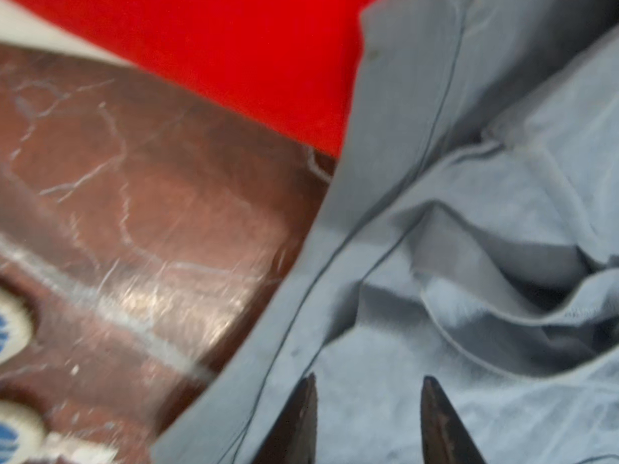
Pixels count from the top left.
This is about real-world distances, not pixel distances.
Q1. Measure the straight-line distance from the spot at x=162, y=147 to the spot at x=130, y=236.
A1. 3.3cm.

Q2. Measure the straight-line distance from the spot at x=317, y=155 to the spot at x=435, y=61.
A2. 6.1cm.

Q3. Measure the straight-line distance from the spot at x=330, y=194 to the spot at x=284, y=24.
A3. 4.6cm.

Q4. Which is more close to camera, the spot at x=284, y=24 or the spot at x=78, y=196?
A4. The spot at x=284, y=24.

Q5. quick q: the spot at x=162, y=147 farther from cam than the spot at x=435, y=61? (yes/no)
A5. Yes.

